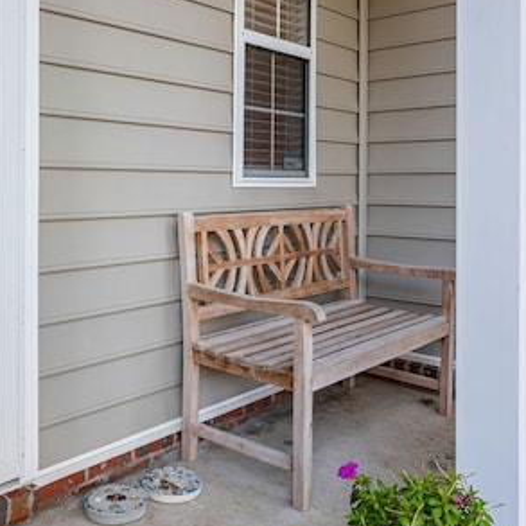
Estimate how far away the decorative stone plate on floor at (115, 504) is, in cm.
206.1
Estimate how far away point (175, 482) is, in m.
2.21
